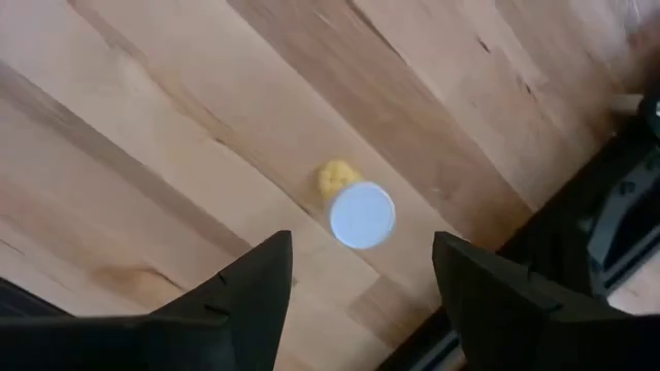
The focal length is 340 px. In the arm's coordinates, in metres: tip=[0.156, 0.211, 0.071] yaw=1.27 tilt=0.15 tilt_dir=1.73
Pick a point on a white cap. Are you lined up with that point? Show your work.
White cap: at (359, 210)
Where the gripper would land: (353, 217)
Error right in the image ≈ 0.002 m
Error up in the image ≈ 0.003 m
Image right, in the arm's axes = (cos(yaw), sin(yaw)) = (cos(1.27), sin(1.27)) = (0.296, 0.955)
Image up, in the arm's axes = (-sin(yaw), cos(yaw)) = (-0.955, 0.296)
Move = error right × image right + error up × image up = 0.002 × (0.296, 0.955) + 0.003 × (-0.955, 0.296) = (-0.002, 0.003) m
Goal = tip + move = (0.156, 0.211) + (-0.002, 0.003) = (0.154, 0.214) m
Distance to move = √((-0.002)² + 0.003²) = 0.004 m
Lined up (within 0.02 m)? 0.004 < 0.02, so yes
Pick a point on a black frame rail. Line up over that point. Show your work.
Black frame rail: at (609, 206)
Where the gripper would land: (353, 217)
Error right in the image ≈ 0.156 m
Error up in the image ≈ -0.016 m (measured parallel to the ground, though from here the point appears above the landing spot)
Image right, in the arm's axes = (cos(yaw), sin(yaw)) = (cos(1.27), sin(1.27)) = (0.296, 0.955)
Image up, in the arm's axes = (-sin(yaw), cos(yaw)) = (-0.955, 0.296)
Move = error right × image right + error up × image up = 0.156 × (0.296, 0.955) + (-0.016) × (-0.955, 0.296) = (0.061, 0.144) m
Goal = tip + move = (0.156, 0.211) + (0.061, 0.144) = (0.217, 0.355) m
Distance to move = √(0.061² + 0.144²) = 0.156 m
Already lined up (within 0.02 m)? 0.156 ≥ 0.02, so no
